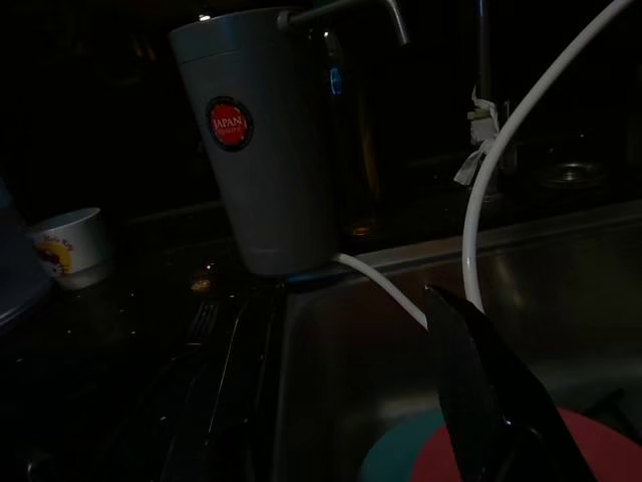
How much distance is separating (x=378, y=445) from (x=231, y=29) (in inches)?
15.53

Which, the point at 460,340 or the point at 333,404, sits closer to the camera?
the point at 460,340

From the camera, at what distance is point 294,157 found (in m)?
0.375

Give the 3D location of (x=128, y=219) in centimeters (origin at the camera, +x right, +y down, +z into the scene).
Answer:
(-25.9, -1.8, 55.6)

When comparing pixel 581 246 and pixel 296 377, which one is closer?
pixel 296 377

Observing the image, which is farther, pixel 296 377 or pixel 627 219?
pixel 627 219

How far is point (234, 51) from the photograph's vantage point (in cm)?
33.3

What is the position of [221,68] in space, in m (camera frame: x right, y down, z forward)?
(-0.082, -0.136, 0.340)

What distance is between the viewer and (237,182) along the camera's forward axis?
1.259 ft

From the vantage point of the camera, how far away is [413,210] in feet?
1.696

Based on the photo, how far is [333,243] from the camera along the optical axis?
43.7 cm

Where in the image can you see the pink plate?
(602, 452)

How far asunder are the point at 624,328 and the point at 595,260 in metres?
0.098

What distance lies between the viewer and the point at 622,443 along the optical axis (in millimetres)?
353

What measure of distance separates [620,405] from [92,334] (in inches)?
22.15

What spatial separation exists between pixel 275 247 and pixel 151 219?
0.764 ft

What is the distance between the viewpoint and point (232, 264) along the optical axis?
0.475 metres

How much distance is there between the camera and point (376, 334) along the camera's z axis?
44.8 centimetres
